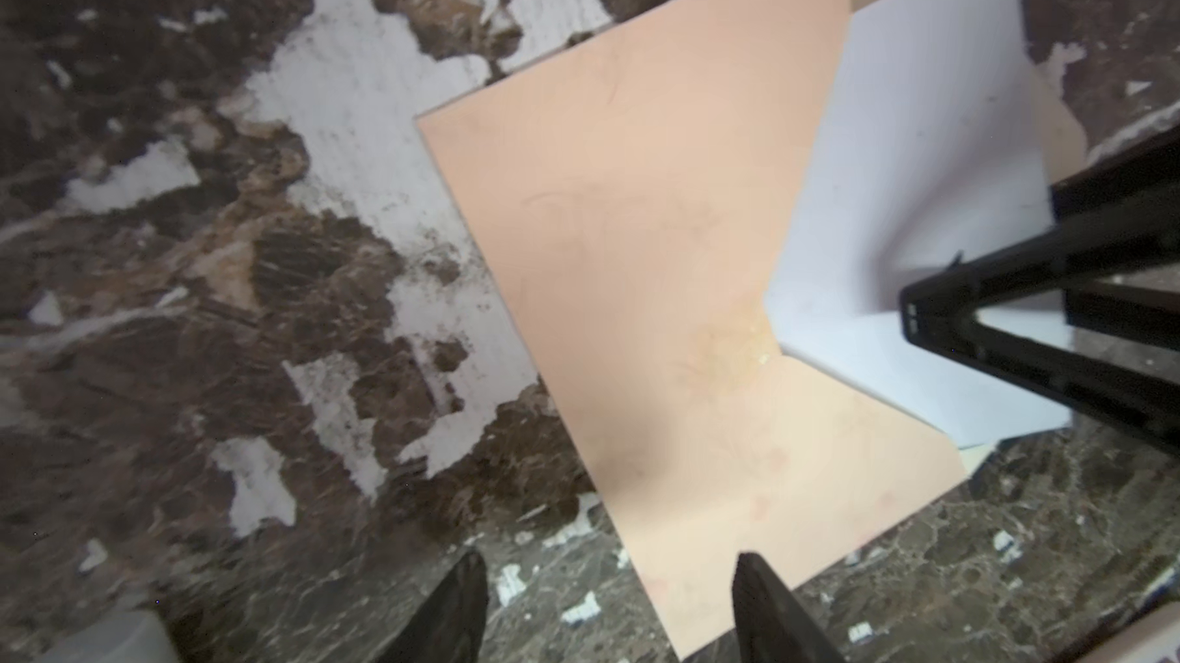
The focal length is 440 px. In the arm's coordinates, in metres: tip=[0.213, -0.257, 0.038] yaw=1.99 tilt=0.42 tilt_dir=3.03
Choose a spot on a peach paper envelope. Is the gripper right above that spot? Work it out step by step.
Peach paper envelope: at (622, 164)
Where the gripper would land: (580, 508)
Gap right in the picture ≈ 0.011 m
Gap up in the picture ≈ 0.087 m
Picture right, in the arm's axes = (cos(yaw), sin(yaw)) = (cos(1.99), sin(1.99)) = (-0.407, 0.913)
Picture up, in the arm's axes = (-sin(yaw), cos(yaw)) = (-0.913, -0.407)
Move = gap right × picture right + gap up × picture up = 0.011 × (-0.407, 0.913) + 0.087 × (-0.913, -0.407) = (-0.084, -0.025) m
New position = tip + move = (0.213, -0.257) + (-0.084, -0.025) = (0.129, -0.282) m
Length of the move = √((-0.084)² + (-0.025)²) = 0.088 m
Lined up (within 0.02 m)? 0.088 ≥ 0.02, so no
